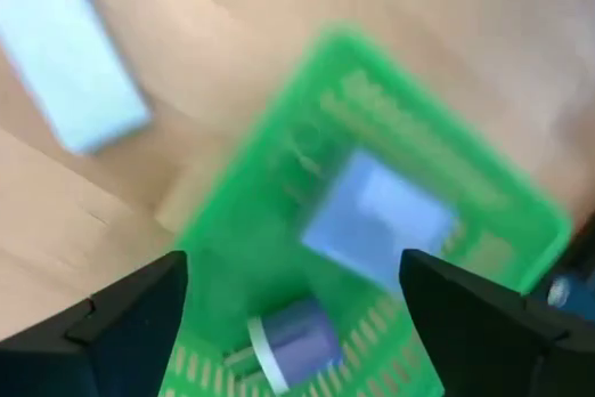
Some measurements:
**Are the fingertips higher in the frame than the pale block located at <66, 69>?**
no

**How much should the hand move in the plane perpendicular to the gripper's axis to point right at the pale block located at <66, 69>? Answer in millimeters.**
84 to the left; 54 up

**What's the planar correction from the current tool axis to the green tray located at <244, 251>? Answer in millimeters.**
20 to the left; 27 down

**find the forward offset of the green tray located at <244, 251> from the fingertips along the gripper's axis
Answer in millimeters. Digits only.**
59

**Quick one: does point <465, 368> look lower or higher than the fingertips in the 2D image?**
lower

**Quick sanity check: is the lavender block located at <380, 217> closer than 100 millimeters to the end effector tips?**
yes

